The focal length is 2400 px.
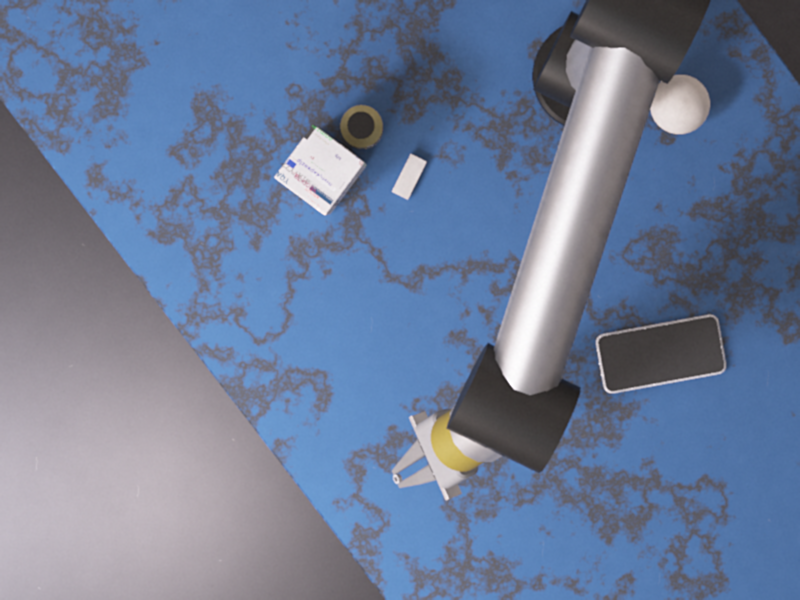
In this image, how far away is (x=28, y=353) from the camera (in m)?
3.485

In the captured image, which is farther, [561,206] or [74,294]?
[74,294]

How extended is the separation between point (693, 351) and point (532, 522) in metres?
0.269

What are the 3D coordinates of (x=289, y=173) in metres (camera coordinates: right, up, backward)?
(-0.117, 0.134, -2.546)

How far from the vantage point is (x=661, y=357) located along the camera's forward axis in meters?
2.735

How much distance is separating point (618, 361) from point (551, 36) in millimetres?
377

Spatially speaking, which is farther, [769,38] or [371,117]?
[769,38]

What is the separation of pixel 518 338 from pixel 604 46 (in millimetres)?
299

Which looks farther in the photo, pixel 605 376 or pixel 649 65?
pixel 605 376

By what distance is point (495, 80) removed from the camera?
8.960 ft

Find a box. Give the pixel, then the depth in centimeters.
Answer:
[320, 170], 254.6 centimeters

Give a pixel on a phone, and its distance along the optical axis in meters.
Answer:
(661, 353), 2.735 meters

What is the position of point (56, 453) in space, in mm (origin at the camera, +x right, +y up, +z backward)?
(-500, -224, -3491)

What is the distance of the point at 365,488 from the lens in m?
2.750

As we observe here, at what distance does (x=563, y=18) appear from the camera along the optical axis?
2728mm

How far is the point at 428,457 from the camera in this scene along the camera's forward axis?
2527 mm

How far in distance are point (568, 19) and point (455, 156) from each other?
0.233 metres

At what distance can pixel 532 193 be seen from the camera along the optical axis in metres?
2.736

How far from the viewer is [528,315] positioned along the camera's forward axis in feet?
7.675
